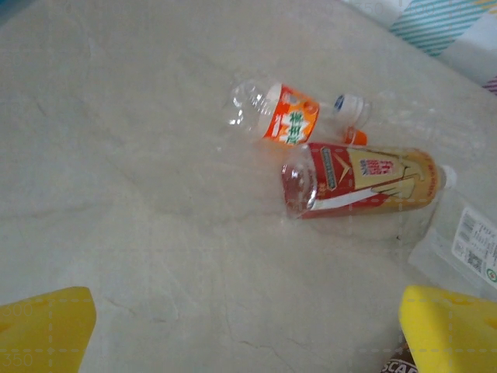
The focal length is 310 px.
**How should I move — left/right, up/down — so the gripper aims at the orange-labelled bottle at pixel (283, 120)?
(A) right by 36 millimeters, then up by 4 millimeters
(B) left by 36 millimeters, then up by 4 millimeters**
A

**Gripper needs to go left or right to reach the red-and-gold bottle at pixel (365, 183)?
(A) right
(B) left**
A

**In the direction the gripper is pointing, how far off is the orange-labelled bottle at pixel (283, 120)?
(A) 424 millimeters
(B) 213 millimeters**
B

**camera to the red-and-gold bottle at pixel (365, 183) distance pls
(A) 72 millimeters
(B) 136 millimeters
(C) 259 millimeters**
C

